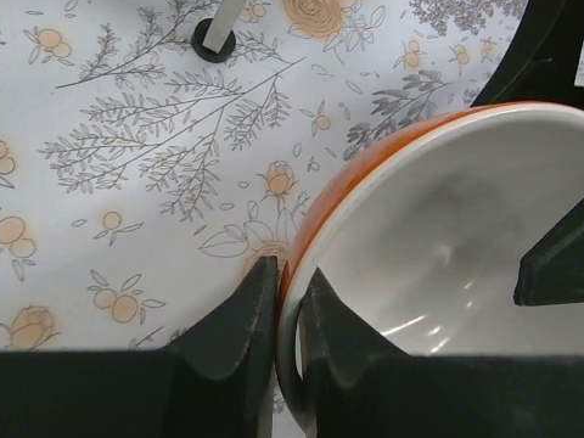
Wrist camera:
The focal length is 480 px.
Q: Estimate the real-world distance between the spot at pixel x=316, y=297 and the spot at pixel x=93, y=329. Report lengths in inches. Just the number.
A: 5.8
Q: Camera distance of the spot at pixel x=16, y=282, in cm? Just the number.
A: 20.6
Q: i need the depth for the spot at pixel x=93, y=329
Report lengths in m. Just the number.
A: 0.215
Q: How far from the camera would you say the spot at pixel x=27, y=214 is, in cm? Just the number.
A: 21.2
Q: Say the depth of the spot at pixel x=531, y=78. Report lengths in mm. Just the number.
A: 178
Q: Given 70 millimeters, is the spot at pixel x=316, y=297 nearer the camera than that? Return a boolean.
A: false
